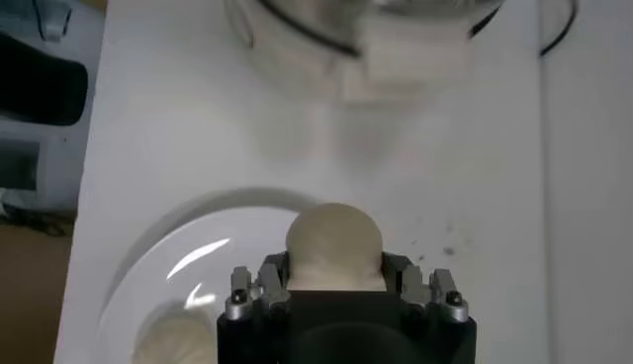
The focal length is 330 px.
camera to the spot at (104, 232) distance pls
(in cm) Answer in a sentence. Answer: The camera is separated from the spot at (104, 232) by 35.6 cm.
What is the depth value of the spot at (529, 56) in cm? Answer in a sentence. Answer: In this image, the depth of the spot at (529, 56) is roughly 48.8 cm.
In this image, is the spot at (593, 83) over 90 cm away from the camera? Answer: nope
At what distance from the camera does the spot at (409, 198) appear in cm? Answer in a sentence. Answer: The distance between the lens and the spot at (409, 198) is 42.7 cm.
What distance separates the spot at (591, 169) from the camera in cm? Answer in a sentence. Answer: The z-distance from the camera to the spot at (591, 169) is 42.0 cm.
Is the spot at (526, 107) at less than 100 cm from the camera? Answer: yep
